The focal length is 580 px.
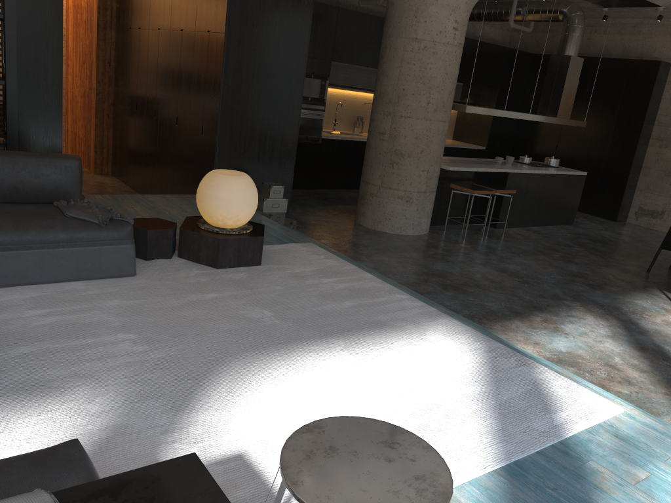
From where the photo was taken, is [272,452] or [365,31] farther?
[365,31]

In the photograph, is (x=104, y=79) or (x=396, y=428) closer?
(x=396, y=428)

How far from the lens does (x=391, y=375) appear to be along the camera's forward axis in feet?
9.84

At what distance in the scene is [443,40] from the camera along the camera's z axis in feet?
23.8

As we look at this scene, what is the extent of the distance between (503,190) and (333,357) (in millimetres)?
6051

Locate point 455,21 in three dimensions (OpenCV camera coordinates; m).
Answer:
(1.49, -2.86, 7.25)

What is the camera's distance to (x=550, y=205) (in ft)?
32.2

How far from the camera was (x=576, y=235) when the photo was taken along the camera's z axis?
31.3ft

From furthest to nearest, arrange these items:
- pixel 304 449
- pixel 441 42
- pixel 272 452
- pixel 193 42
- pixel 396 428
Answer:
pixel 441 42 > pixel 193 42 > pixel 272 452 > pixel 396 428 > pixel 304 449

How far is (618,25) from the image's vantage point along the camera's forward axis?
450 inches

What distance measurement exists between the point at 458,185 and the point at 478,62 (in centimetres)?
454

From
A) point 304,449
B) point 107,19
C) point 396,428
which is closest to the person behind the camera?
point 304,449

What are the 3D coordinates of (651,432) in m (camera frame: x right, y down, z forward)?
(1.53, 0.88, 2.82)

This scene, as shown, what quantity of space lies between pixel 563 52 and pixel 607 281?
4362 mm

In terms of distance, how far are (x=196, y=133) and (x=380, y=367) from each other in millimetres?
4267

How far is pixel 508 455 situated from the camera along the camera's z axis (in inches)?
96.7

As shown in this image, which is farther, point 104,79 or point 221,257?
point 104,79

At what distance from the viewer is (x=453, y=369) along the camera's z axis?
3.16 meters

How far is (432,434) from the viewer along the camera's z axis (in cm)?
253

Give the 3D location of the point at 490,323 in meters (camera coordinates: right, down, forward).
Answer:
(1.38, 0.64, 5.17)

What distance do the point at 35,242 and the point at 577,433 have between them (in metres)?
3.11

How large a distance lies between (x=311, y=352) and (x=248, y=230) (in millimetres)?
1536

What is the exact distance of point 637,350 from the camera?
16.5 ft
